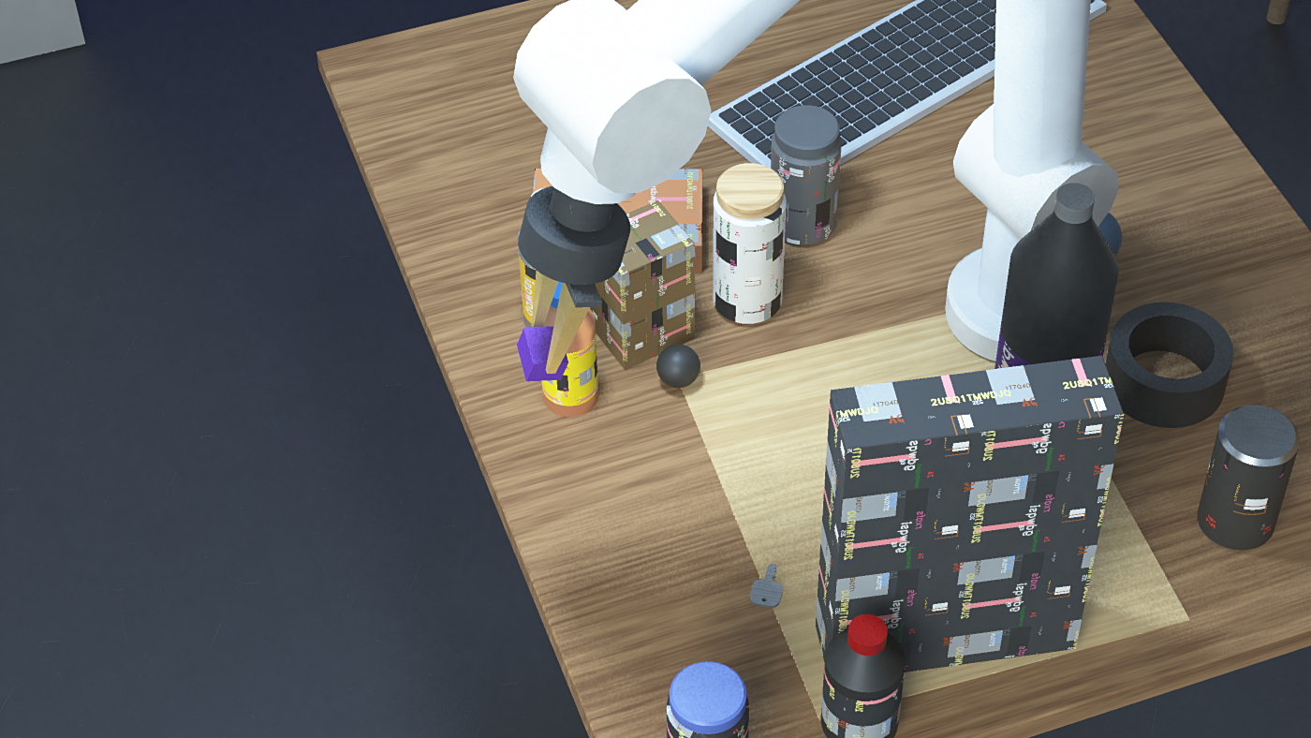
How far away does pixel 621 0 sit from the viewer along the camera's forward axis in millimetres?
2549

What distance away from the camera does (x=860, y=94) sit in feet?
7.946

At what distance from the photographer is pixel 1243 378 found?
2188 millimetres

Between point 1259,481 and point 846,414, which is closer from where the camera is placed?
point 846,414

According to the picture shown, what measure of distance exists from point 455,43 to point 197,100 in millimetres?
1189

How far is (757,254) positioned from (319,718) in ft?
3.297

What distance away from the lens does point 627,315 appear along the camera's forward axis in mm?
2152

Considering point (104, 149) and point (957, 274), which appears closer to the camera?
point (957, 274)

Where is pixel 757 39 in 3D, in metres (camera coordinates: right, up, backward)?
(0.105, 0.342, -2.504)

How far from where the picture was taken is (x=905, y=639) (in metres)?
1.943

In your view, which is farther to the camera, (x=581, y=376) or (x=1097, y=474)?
(x=581, y=376)

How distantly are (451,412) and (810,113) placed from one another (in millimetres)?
1074

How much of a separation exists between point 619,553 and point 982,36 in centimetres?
74.5

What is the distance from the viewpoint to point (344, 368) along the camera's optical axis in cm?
323.9

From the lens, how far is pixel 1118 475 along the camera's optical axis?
2116mm

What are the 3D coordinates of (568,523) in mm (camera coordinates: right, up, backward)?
(-75, -133, -2089)

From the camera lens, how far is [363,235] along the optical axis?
11.168 ft
